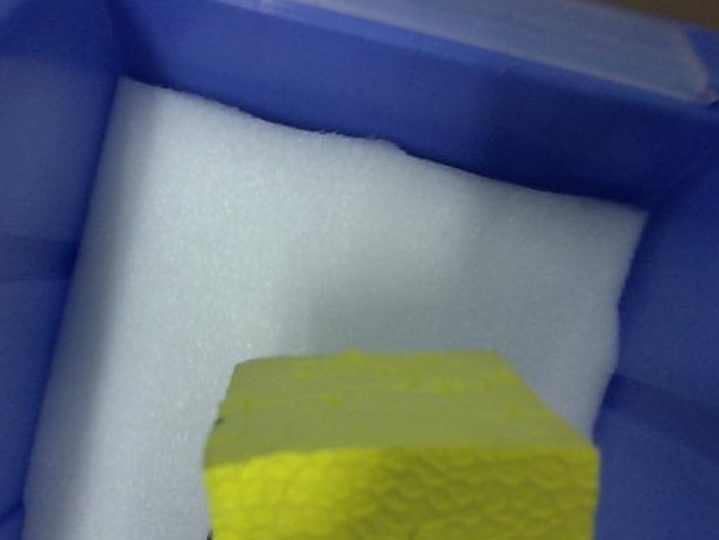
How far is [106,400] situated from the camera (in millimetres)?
229

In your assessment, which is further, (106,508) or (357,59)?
(106,508)

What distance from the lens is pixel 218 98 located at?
0.757 ft

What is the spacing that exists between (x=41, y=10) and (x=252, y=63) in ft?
0.199

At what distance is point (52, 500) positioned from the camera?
228 millimetres

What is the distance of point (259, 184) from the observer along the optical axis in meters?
0.231

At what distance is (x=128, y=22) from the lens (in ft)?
0.672

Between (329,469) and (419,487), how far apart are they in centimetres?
1.5

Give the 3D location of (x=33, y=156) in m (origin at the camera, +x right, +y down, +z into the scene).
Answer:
(-0.086, -0.030, 0.185)

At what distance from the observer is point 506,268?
0.778 feet

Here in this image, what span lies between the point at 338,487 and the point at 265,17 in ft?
0.422

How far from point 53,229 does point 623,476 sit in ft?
0.600

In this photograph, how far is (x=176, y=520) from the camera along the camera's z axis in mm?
231

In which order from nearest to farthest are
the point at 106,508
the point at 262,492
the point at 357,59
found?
the point at 262,492
the point at 357,59
the point at 106,508

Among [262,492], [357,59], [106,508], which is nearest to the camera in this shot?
[262,492]

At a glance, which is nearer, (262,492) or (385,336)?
(262,492)

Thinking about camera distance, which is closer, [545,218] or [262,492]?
[262,492]

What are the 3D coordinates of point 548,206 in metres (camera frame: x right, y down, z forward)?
(0.061, -0.021, 0.238)

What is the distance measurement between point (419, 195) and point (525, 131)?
0.040 metres

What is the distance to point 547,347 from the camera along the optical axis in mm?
239

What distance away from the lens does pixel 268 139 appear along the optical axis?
23.2 centimetres

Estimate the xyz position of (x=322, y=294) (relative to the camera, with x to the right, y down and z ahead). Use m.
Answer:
(-0.012, 0.008, 0.234)
